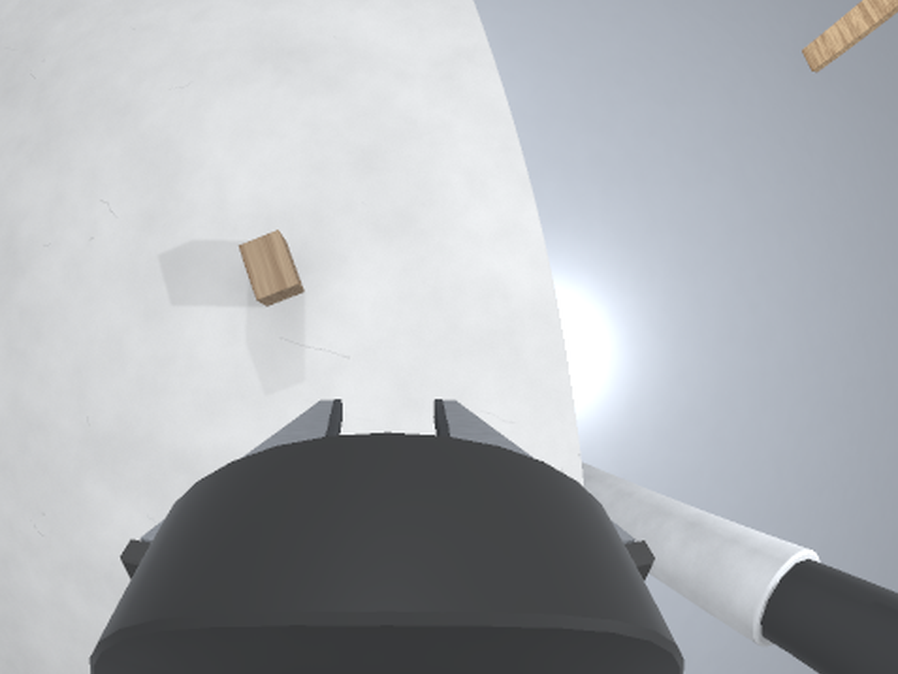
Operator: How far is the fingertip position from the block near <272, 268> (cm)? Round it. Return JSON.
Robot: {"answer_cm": 12}
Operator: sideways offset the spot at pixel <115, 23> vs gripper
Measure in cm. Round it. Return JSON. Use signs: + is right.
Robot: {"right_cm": -22}
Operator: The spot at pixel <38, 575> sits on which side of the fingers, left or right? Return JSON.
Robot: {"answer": "left"}
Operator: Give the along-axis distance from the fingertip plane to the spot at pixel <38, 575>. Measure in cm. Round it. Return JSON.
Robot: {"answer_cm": 3}
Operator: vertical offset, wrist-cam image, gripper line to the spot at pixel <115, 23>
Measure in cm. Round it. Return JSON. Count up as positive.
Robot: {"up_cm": 20}
